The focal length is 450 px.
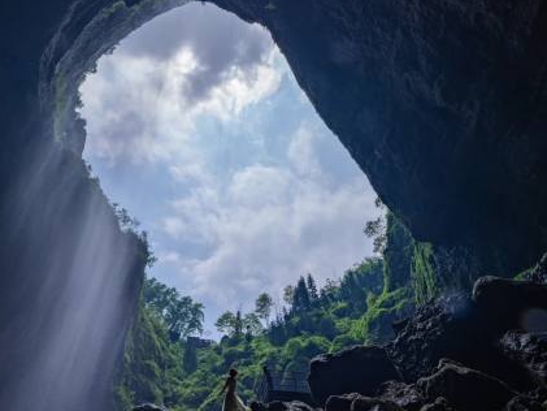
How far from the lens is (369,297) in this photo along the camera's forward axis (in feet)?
250

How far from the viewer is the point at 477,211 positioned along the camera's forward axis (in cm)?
2426

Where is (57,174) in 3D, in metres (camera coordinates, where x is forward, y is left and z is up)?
(32.06, 16.02, 2.26)

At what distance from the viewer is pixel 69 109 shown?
118ft

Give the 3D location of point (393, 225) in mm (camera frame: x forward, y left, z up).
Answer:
(52357, -13132, -2256)

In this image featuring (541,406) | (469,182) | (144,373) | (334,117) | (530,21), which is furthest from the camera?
(144,373)

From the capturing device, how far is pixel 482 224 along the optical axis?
2447 cm

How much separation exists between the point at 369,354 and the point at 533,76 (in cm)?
1144

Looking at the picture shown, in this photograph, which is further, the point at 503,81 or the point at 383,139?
the point at 383,139

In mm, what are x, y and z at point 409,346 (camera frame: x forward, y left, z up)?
(17343, -4950, -5199)

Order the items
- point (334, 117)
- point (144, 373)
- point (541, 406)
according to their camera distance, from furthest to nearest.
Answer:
point (144, 373)
point (334, 117)
point (541, 406)

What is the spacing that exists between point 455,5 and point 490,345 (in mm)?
12197

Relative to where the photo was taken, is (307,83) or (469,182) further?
(307,83)

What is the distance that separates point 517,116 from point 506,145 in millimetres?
1494

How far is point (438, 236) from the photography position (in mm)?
28256

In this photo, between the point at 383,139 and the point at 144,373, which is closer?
the point at 383,139

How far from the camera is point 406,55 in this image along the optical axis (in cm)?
2216

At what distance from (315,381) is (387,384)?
3121 millimetres

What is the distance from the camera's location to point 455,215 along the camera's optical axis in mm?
25970

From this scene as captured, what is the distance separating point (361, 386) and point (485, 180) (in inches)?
483

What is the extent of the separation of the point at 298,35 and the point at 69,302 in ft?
90.1

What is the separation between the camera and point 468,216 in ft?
82.5

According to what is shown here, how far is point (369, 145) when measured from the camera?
98.0 feet
